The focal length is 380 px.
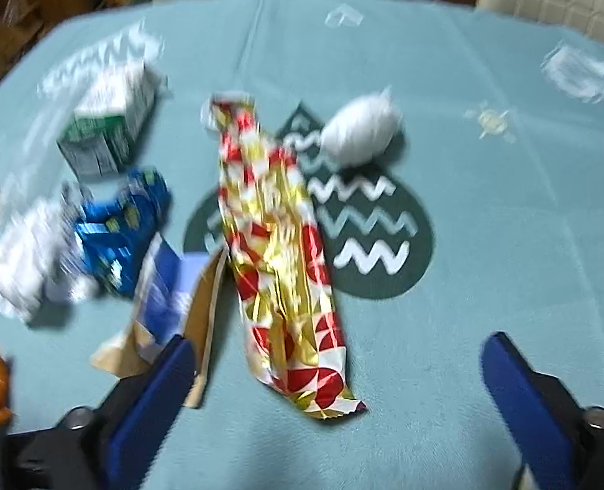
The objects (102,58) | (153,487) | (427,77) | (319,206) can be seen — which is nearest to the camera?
(153,487)

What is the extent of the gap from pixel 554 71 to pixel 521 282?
1.027ft

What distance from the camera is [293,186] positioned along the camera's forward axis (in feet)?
0.703

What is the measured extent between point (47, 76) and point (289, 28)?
0.999ft

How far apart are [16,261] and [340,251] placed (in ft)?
0.644

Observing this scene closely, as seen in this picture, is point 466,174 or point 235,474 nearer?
point 235,474

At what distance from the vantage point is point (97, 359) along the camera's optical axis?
0.146m

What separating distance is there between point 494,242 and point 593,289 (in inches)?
3.00

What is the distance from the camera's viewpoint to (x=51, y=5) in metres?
1.505

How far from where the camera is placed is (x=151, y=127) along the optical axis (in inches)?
11.17

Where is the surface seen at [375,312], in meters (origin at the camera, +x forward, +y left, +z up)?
(0.193, -0.037, -0.035)

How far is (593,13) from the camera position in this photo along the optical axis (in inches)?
19.05

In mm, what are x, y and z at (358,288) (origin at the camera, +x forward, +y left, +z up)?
(201, -30, -23)

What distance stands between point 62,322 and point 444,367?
213 millimetres

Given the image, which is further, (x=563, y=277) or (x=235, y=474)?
(x=563, y=277)

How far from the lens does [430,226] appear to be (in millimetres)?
221

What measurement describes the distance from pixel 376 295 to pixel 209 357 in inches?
3.59

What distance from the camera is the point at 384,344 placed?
0.598 feet

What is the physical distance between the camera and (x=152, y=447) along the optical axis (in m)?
0.079

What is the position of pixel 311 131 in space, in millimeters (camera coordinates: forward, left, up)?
(272, -6, 82)

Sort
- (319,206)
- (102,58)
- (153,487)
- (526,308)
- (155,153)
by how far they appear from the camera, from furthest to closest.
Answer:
(102,58)
(155,153)
(319,206)
(526,308)
(153,487)

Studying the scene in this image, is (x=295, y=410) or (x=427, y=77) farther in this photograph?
(x=427, y=77)

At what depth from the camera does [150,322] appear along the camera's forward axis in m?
0.171
